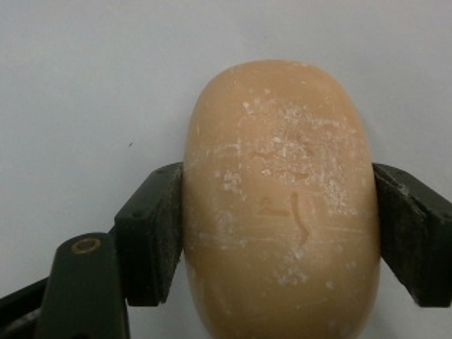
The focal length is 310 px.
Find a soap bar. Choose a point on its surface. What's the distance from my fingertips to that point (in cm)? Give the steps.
Where the fingertips would meet: at (276, 187), depth ≈ 11.2 cm
Soap bar: at (280, 205), depth ≈ 7.0 cm
Ahead = object depth − fingertip depth = 7.0 − 11.2 = -4.2 cm
Right of the fingertips ≈ -0.2 cm
Down from the fingertips ≈ 0.2 cm
Straight-line distance = √(ahead² + right² + down²) = √((-4.2)² + (-0.2)² + 0.2²) = 4.2 cm
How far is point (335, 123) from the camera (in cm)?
7.9
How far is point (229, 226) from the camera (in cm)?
7.1
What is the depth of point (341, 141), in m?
0.078
